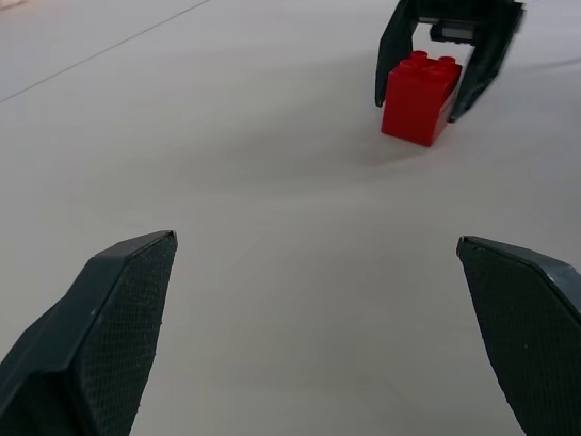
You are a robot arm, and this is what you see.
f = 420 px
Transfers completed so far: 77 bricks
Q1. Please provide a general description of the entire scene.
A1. A red toy brick with studs on top is held between the dark fingers of a gripper near the upper right of the view. Two dark, textured gripper fingers extend into the view from the lower left and lower right. The area between them is a pale, mostly empty surface.

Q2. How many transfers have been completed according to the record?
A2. The record states that 77 bricks have been transferred.

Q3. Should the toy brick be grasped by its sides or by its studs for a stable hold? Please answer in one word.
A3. Sides

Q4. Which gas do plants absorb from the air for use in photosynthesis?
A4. Carbon dioxide

Q5. Tell me the distance from the camera to the surface at (130, 399).
A5. 73 mm

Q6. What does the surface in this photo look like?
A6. The surface is pale, smooth and mostly bare.

